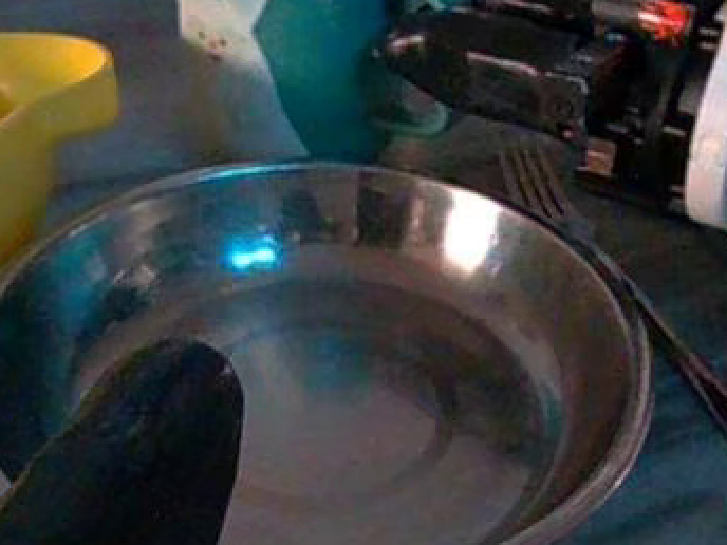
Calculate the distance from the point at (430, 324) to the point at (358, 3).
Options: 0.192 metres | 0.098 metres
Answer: 0.098 metres
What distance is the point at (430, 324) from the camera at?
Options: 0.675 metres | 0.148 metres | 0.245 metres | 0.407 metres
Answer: 0.245 metres
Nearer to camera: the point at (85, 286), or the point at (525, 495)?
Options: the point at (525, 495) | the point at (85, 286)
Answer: the point at (525, 495)
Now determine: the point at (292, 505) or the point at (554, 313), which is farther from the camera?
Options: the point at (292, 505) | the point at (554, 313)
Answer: the point at (554, 313)
